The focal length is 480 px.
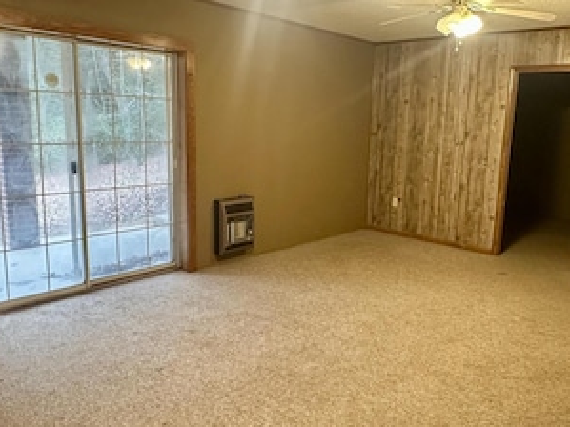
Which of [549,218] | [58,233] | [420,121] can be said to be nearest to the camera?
[58,233]

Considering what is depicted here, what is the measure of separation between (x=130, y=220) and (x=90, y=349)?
4.67 ft

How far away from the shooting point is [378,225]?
614 centimetres

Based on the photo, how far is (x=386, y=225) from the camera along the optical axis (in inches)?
238

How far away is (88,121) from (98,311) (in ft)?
4.66

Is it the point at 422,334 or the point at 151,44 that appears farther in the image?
the point at 151,44

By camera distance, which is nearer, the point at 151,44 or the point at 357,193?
the point at 151,44

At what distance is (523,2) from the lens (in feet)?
11.8

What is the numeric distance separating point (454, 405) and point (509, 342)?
918 mm

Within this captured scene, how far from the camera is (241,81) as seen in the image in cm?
446

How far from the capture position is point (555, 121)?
7.18 m

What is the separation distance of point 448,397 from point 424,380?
18cm

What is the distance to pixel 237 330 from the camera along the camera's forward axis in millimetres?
3172

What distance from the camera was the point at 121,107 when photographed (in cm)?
387

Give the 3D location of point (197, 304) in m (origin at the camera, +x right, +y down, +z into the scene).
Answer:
(-0.64, 0.67, 3.62)

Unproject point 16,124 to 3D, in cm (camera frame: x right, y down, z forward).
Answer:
(-182, -61, 336)

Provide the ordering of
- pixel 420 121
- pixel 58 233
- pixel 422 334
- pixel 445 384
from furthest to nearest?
pixel 420 121 > pixel 58 233 > pixel 422 334 > pixel 445 384

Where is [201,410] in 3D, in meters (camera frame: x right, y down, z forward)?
(-0.39, 0.93, 2.31)

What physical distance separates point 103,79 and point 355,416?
3014mm

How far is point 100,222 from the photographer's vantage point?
12.9 ft

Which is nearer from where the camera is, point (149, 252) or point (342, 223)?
point (149, 252)

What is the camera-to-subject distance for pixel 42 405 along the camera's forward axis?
2365mm

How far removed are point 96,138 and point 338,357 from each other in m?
2.45
